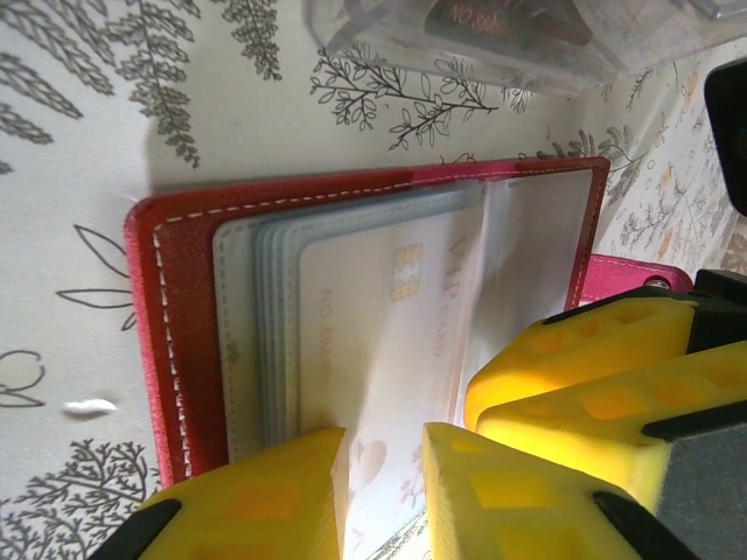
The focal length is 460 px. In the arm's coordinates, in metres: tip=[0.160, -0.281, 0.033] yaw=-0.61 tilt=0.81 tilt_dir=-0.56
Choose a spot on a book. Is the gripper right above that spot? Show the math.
Book: pixel (175, 349)
Going straight down, the gripper lands at: (361, 429)
Offset right in the picture: about -0.032 m
Offset up in the picture: about 0.034 m
Picture right, in the arm's axes = (cos(yaw), sin(yaw)) = (cos(-0.61), sin(-0.61)) = (0.820, -0.573)
Picture up, in the arm's axes = (-sin(yaw), cos(yaw)) = (0.573, 0.820)
Move = offset right * picture right + offset up * picture up = -0.032 * (0.820, -0.573) + 0.034 * (0.573, 0.820) = (-0.007, 0.046) m
Target = tip + move = (0.160, -0.281) + (-0.007, 0.046) = (0.153, -0.235) m
Length of the move = sqrt((-0.007)^2 + 0.046^2) = 0.047 m
Lined up (within 0.02 m)? 0.047 >= 0.02, so no
